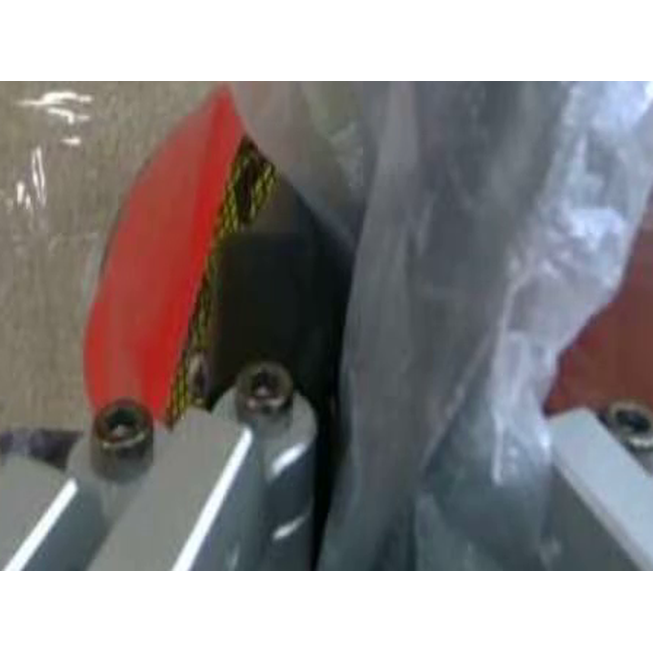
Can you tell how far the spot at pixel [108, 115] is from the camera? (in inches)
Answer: 16.7 in
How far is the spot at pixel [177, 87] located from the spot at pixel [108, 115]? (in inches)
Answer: 1.9 in
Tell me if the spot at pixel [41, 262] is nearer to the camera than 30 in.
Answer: yes
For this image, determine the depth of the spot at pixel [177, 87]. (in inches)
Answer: 17.6 in
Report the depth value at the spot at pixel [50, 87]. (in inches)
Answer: 16.0 in
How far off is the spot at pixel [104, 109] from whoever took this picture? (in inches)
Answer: 16.6 in
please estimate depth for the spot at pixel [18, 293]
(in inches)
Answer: 15.7 in
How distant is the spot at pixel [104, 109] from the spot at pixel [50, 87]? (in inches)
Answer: 1.3 in
